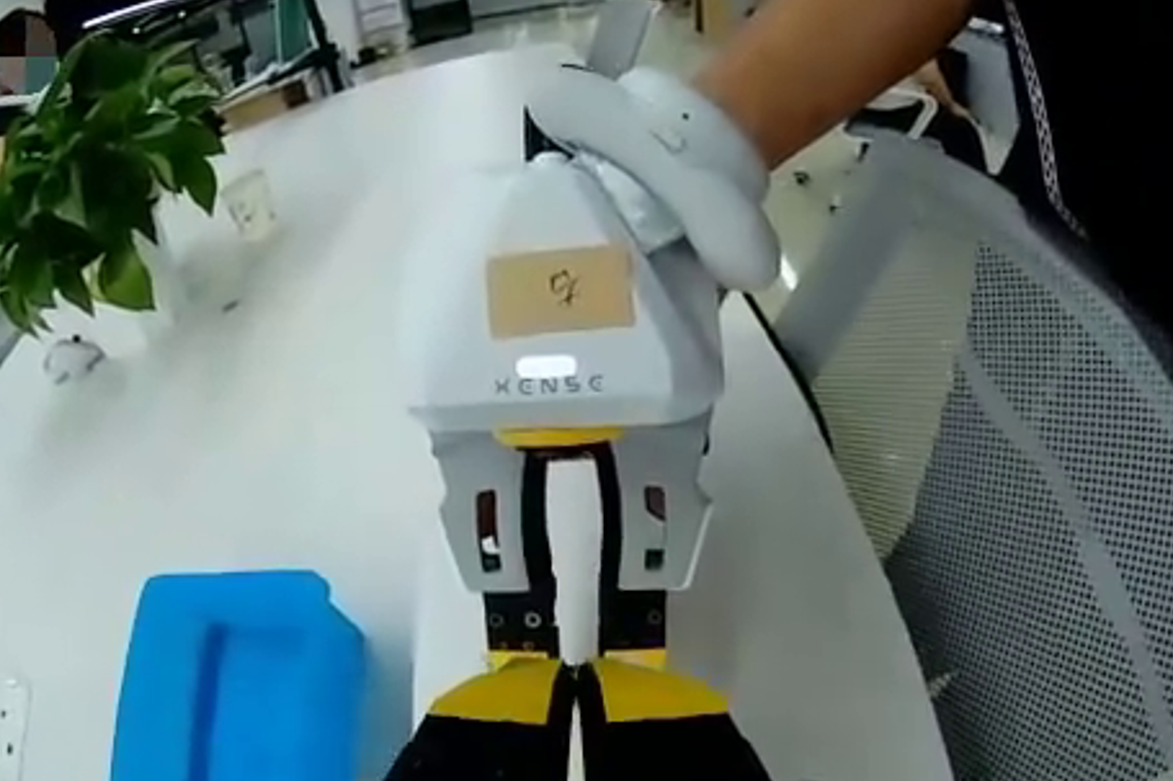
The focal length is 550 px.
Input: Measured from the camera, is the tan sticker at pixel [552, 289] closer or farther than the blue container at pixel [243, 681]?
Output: closer
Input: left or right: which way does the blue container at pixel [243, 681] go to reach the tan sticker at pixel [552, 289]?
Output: right
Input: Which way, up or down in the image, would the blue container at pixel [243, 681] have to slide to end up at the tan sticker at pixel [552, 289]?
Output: up
